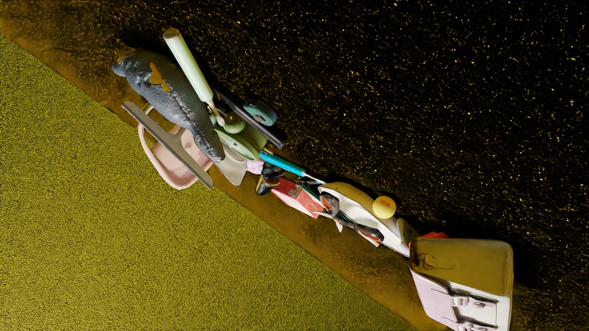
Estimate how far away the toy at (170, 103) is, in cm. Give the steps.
Opposite edges: (116, 60), (224, 157)
Real size across the view ≈ 28.2 cm
Size in the image = √((224 - 116)² + (157 - 60)²) = 145 px
Focal length ≈ 420 px
Distance = focal length · real size / size in the image = 420 · 28.2 / 145 = 81.7 cm
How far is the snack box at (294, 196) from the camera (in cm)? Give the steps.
Opposite edges: (276, 186), (318, 216)
Real size across the view ≈ 14.8 cm
Size in the image = √((318 - 276)² + (216 - 186)²) = 52 px
Distance = focal length · real size / size in the image = 420 · 14.8 / 52 = 119.5 cm
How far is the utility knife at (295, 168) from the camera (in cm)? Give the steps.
Opposite edges: (259, 153), (324, 183)
Real size across the view ≈ 16.4 cm
Size in the image = √((324 - 259)² + (183 - 153)²) = 72 px
Distance = focal length · real size / size in the image = 420 · 16.4 / 72 = 95.7 cm
